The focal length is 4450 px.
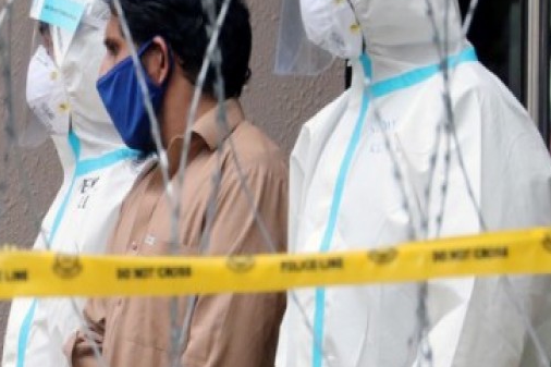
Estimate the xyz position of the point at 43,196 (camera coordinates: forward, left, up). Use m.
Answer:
(11.52, 0.60, -0.03)

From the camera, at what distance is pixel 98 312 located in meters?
8.63

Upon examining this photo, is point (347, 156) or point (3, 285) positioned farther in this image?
point (347, 156)

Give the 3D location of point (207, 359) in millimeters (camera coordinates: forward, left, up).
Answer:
(7751, 118, -307)

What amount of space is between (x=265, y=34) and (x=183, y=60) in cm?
306

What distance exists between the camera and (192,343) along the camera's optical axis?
781 cm

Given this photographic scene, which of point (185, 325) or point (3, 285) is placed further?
point (185, 325)

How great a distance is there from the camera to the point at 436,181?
22.8 ft

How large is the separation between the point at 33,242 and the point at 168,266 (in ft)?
20.3

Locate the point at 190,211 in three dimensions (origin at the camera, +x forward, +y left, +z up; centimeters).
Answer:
(808, 16, -5)

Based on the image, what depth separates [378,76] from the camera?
24.5 feet

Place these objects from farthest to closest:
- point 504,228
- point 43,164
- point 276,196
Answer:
point 43,164 → point 276,196 → point 504,228

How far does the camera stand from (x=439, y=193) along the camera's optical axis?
271 inches

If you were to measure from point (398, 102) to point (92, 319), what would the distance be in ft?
4.75

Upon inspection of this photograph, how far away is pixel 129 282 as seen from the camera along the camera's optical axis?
525 cm

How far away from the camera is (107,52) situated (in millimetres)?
8763

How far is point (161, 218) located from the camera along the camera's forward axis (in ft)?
27.0

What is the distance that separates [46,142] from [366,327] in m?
4.80

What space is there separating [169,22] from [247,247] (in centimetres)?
66

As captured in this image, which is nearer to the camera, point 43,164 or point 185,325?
point 185,325

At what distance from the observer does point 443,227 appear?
6.86 meters

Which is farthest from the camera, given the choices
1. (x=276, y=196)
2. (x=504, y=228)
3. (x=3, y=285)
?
(x=276, y=196)

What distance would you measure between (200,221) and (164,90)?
426 millimetres
